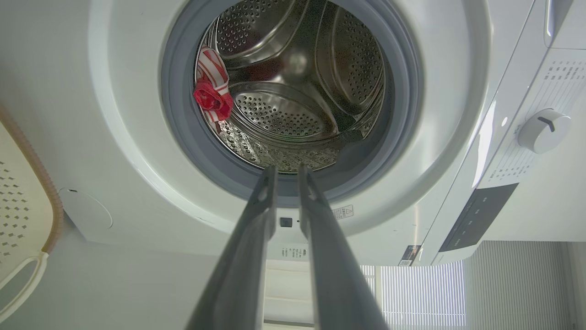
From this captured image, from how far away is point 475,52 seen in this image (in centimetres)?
24.3

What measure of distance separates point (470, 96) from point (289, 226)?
33.8 centimetres

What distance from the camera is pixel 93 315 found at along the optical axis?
20.73 inches

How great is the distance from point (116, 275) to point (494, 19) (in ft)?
3.025

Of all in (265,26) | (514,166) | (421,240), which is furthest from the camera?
(265,26)

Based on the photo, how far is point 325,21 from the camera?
1.855 feet

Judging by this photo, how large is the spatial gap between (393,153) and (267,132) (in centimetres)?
49.1

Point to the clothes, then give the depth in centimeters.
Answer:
(213, 98), 40.0 centimeters

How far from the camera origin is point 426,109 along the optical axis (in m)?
0.292

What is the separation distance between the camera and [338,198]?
1.252 feet

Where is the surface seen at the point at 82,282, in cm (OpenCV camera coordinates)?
(-48.8, 28.9, 50.4)

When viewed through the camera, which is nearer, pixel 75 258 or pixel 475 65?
pixel 475 65

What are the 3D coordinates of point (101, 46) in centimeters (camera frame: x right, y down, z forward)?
(-23.6, -14.0, 27.1)

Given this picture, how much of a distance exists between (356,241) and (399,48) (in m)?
0.316

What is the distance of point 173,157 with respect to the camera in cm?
36.5

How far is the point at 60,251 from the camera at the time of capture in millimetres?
454

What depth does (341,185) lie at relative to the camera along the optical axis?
36.8cm

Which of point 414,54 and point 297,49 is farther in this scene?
point 297,49
